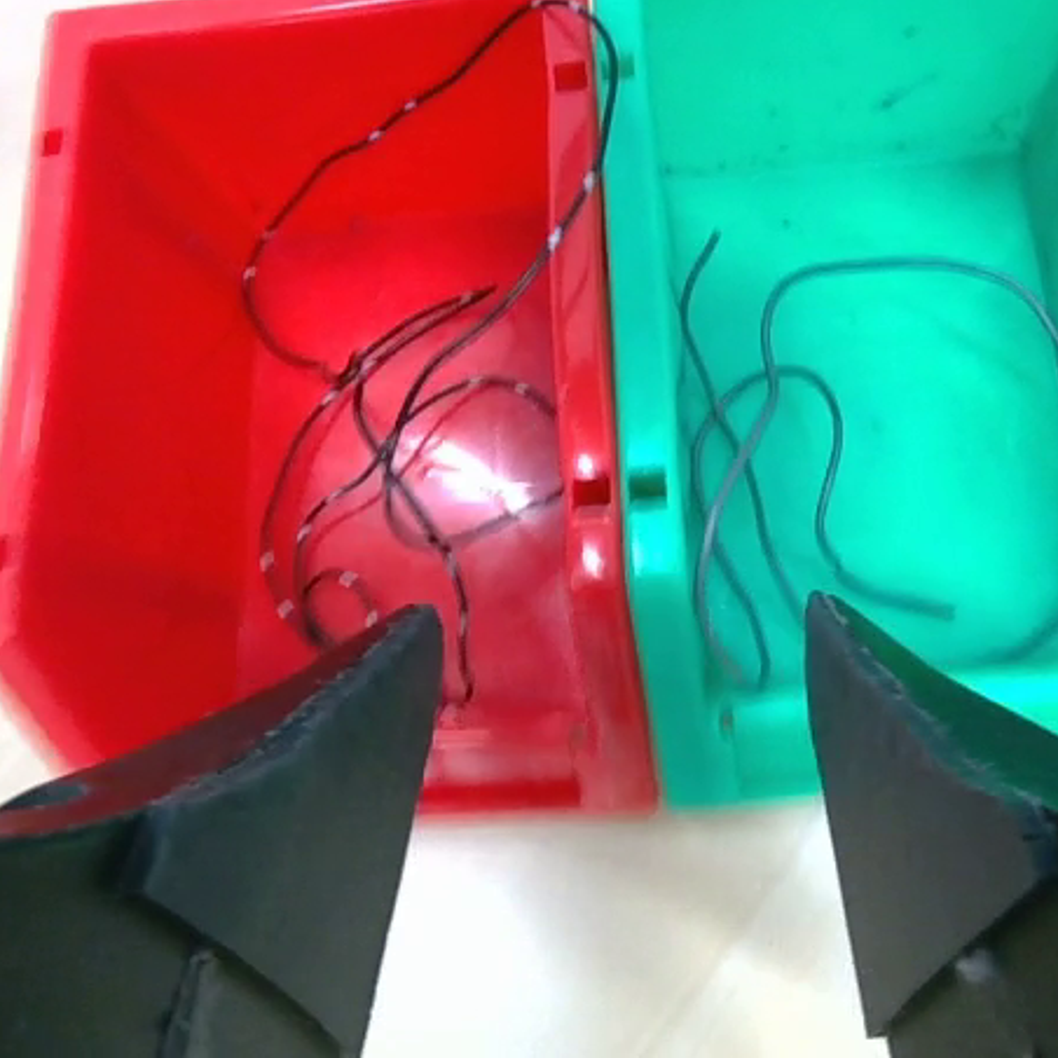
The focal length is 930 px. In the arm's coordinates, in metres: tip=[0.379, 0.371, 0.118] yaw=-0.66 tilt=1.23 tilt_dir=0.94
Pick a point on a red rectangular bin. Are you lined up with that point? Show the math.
Red rectangular bin: pixel (129, 600)
Spot straight below the gripper: (630, 640)
Error right in the picture ≈ -0.110 m
Error up in the picture ≈ 0.016 m
Picture right, in the arm's axes = (cos(yaw), sin(yaw)) = (cos(-0.66), sin(-0.66)) = (0.790, -0.613)
Picture up, in the arm's axes = (-sin(yaw), cos(yaw)) = (0.613, 0.790)
Move = error right · picture right + error up · picture up = -0.110 · (0.790, -0.613) + 0.016 · (0.613, 0.790) = (-0.077, 0.080) m
Target = tip + move = (0.379, 0.371) + (-0.077, 0.080) = (0.302, 0.451) m
Length of the move = √((-0.077)² + 0.080²) = 0.111 m
Lined up (within 0.02 m)? 0.111 ≥ 0.02, so no
